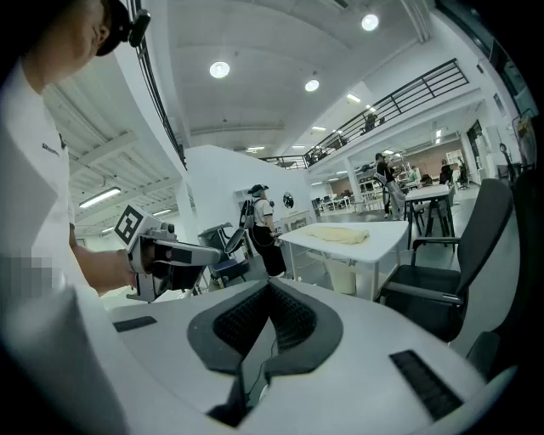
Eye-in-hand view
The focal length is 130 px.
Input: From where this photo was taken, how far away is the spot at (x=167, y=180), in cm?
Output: It's 264.9 centimetres away.
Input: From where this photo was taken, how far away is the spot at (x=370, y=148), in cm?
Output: It's 397.4 centimetres away.
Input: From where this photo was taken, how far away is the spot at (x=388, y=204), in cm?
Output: It's 278.9 centimetres away.
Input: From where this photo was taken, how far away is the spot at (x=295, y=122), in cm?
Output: It's 654.4 centimetres away.
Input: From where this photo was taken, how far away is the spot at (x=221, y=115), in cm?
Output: It's 515.1 centimetres away.
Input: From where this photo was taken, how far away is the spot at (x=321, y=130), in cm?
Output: It's 756.5 centimetres away.
